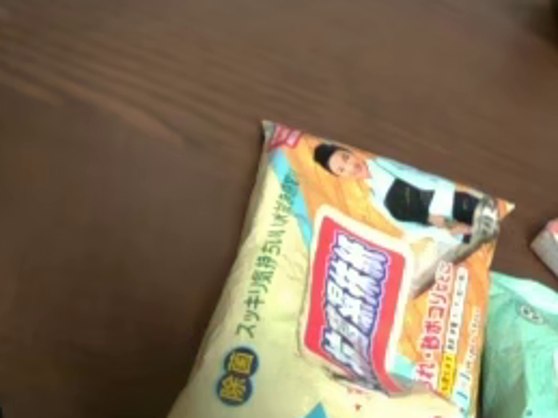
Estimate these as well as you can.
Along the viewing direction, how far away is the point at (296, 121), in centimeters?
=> Approximately 37.8 cm
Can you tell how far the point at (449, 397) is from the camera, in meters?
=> Approximately 0.264 m
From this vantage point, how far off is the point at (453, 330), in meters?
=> Approximately 0.287 m
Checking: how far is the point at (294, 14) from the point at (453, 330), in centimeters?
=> Approximately 23.9 cm
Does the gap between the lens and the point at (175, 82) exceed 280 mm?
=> Yes
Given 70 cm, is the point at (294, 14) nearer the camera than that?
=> Yes
